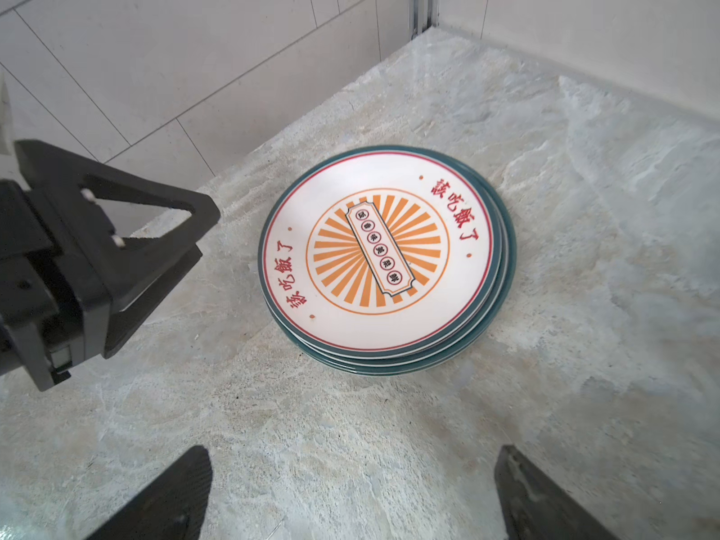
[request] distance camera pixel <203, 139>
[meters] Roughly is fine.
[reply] About 0.39 meters.
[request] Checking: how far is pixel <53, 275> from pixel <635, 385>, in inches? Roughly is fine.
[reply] 12 inches or so.
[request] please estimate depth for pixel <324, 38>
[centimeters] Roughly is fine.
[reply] It's about 43 centimeters away.
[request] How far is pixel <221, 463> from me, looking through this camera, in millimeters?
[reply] Approximately 205 millimeters.
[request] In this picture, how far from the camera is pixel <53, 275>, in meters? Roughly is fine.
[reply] Maybe 0.11 meters.
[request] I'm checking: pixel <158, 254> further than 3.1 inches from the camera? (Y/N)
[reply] Y
